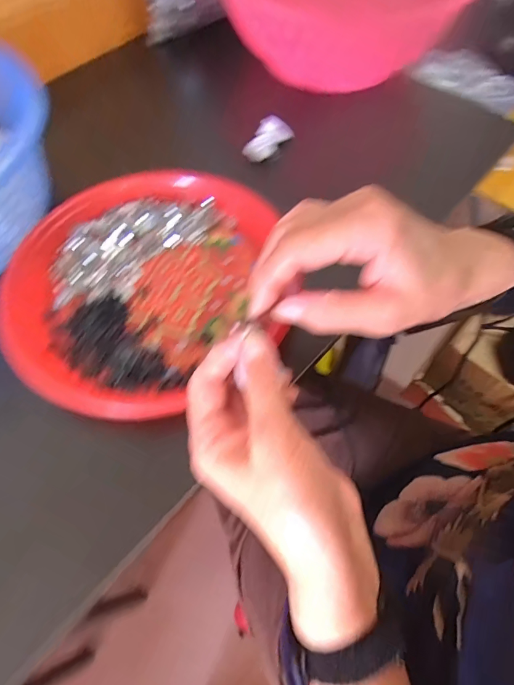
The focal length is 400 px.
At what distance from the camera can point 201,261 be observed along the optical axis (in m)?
0.371

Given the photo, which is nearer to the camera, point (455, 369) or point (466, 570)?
point (466, 570)

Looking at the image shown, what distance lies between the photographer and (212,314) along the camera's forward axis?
0.345m

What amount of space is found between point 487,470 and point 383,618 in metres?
0.191

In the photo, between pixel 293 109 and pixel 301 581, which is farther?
pixel 293 109

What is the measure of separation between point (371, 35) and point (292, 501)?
97.4 centimetres

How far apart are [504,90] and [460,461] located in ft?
2.513

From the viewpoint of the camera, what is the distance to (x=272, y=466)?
0.637ft

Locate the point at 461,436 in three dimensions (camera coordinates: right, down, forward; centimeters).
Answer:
(21.6, 9.9, 42.3)

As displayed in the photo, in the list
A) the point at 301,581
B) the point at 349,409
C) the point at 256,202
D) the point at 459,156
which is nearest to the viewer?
the point at 301,581

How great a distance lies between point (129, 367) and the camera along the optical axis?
1.041ft

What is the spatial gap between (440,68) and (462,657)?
94.8cm

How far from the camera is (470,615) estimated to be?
9.11 inches

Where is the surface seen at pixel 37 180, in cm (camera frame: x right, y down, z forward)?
(-20.1, -14.8, 36.6)

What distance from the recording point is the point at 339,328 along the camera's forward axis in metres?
0.215

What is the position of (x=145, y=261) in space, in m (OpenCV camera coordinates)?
(-0.104, -0.075, 0.372)

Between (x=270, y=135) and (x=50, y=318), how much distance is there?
0.980 ft

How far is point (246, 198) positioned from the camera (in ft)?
1.244

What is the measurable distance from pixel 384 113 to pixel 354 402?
0.338 meters

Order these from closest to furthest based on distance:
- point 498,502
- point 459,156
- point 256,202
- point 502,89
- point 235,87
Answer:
1. point 498,502
2. point 256,202
3. point 459,156
4. point 235,87
5. point 502,89

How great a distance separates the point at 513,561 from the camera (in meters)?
0.231

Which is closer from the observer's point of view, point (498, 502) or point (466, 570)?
point (466, 570)

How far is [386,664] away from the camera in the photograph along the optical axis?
194 mm
